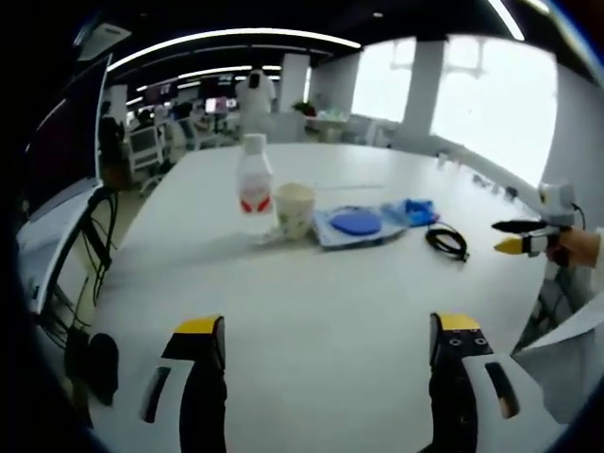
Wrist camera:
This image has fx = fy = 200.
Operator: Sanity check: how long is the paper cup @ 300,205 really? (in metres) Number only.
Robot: 0.097
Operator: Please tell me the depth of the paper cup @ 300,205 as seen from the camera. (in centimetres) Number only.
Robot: 30.5
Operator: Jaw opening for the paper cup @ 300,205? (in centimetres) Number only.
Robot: 5.7
